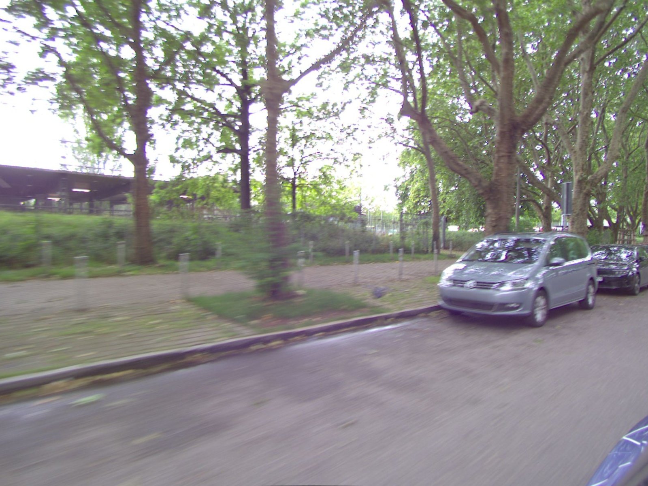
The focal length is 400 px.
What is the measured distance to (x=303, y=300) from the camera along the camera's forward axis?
7.59 m

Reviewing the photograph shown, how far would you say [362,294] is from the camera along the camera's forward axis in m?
9.45

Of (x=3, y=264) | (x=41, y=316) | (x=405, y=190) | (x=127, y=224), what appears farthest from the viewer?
(x=405, y=190)

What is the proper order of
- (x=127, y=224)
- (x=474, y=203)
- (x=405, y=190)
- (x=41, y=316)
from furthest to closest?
(x=405, y=190) → (x=474, y=203) → (x=127, y=224) → (x=41, y=316)

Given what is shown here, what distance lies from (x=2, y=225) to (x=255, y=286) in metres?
11.6

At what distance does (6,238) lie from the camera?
41.3ft

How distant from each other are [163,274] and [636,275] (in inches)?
523

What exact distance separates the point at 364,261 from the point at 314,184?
43.4 ft

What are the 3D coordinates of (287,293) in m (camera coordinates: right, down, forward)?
(-0.71, 0.94, 7.80)

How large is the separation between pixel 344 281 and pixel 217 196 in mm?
19731

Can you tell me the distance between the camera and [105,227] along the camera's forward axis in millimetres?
15809

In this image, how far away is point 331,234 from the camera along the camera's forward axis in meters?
23.6

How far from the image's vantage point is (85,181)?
32.9 m

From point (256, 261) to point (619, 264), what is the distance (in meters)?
10.5

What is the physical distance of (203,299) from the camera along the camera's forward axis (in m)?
7.52

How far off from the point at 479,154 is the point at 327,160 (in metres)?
14.3

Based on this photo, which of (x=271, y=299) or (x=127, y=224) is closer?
(x=271, y=299)

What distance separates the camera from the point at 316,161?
31119 millimetres

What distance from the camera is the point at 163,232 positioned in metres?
17.3

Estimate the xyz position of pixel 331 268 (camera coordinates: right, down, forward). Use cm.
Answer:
(24, 88, 1440)

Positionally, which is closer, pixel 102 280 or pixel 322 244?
pixel 102 280

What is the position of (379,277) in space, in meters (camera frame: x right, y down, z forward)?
(1.70, 1.03, 12.48)

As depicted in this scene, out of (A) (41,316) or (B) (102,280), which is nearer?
(A) (41,316)
